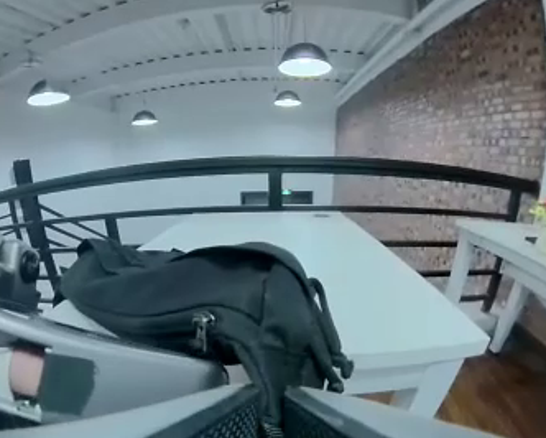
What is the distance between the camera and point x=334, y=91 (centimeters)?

Its depth is about 593.2 cm.

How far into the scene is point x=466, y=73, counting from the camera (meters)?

Approximately 1.729 m.

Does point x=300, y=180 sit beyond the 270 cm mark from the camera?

yes

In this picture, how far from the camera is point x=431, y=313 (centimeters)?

Its depth is about 28.3 cm.

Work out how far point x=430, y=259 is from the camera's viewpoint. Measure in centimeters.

Close to 230.5 cm.

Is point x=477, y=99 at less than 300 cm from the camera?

yes

